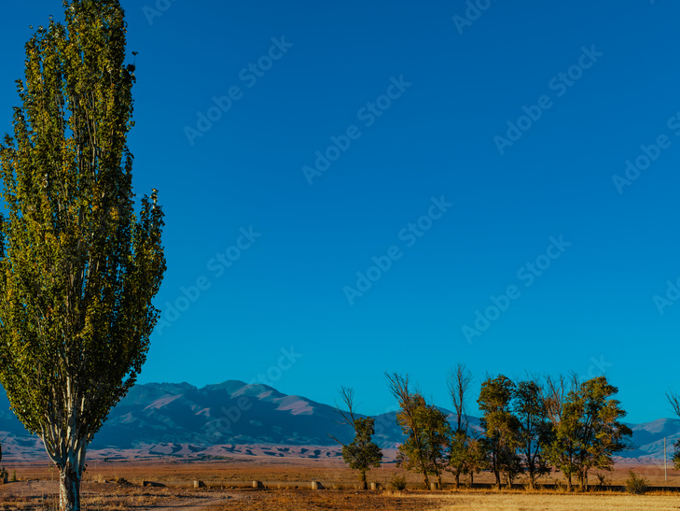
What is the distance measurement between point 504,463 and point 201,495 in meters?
31.5

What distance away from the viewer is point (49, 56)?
19.5 m

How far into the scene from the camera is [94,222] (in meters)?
18.4

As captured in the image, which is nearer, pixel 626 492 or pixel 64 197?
pixel 64 197

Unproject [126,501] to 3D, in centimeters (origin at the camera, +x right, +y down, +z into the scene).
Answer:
(-1280, 1471, 3503)

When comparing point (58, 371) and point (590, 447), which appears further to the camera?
point (590, 447)

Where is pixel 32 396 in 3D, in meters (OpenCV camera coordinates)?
(-9.31, 4.26, 17.57)

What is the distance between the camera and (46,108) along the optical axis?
1935 cm

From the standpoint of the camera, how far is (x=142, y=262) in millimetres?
18997

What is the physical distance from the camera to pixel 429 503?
4167 centimetres

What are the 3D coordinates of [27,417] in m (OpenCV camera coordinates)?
(-9.69, 5.00, 17.98)

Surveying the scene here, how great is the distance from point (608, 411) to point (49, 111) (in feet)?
183

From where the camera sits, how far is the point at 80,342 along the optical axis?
1802cm

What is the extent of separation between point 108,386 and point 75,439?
1.91 m

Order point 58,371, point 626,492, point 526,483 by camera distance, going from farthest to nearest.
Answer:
point 526,483 > point 626,492 > point 58,371

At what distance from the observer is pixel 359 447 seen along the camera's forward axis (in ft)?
202

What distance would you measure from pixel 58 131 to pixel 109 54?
311 cm

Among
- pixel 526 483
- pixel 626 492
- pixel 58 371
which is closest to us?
pixel 58 371

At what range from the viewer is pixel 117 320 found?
1861 cm

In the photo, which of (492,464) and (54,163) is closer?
(54,163)

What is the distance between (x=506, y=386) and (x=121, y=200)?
51.5 metres

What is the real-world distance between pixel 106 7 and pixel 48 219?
7.81 meters

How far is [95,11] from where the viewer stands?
20.3 metres
